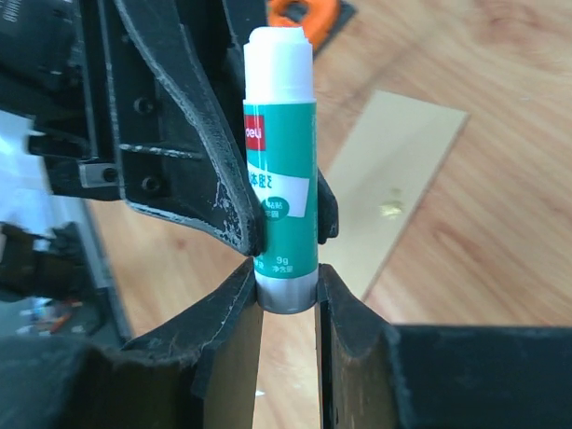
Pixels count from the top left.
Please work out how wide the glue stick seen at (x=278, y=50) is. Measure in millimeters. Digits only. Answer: 18
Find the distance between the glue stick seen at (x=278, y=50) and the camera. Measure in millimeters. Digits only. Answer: 96
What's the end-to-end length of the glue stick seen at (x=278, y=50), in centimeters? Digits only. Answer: 7.7
